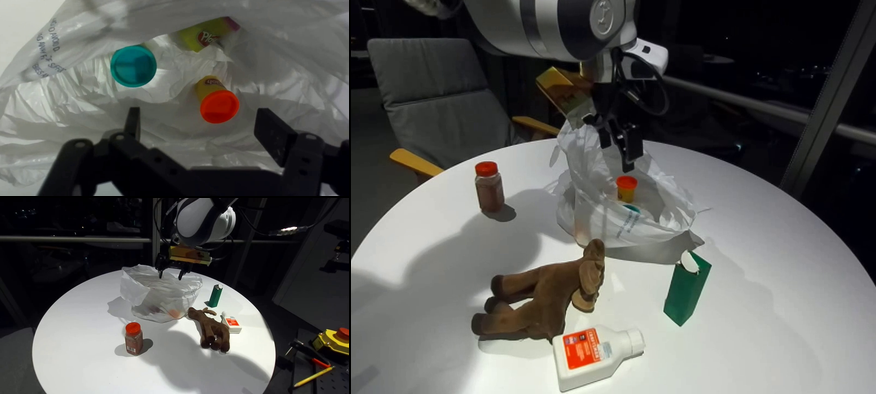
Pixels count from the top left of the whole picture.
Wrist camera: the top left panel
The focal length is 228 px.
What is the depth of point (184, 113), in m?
0.360
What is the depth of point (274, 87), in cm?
33.8
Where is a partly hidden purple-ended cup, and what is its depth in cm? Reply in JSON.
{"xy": [209, 33], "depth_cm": 25.3}
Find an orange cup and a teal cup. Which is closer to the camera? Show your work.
Orange cup: at (216, 101), depth ≈ 29.4 cm
Teal cup: at (134, 65), depth ≈ 25.2 cm
Comparison: 25.2 < 29.4
Answer: teal cup
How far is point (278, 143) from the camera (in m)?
0.131
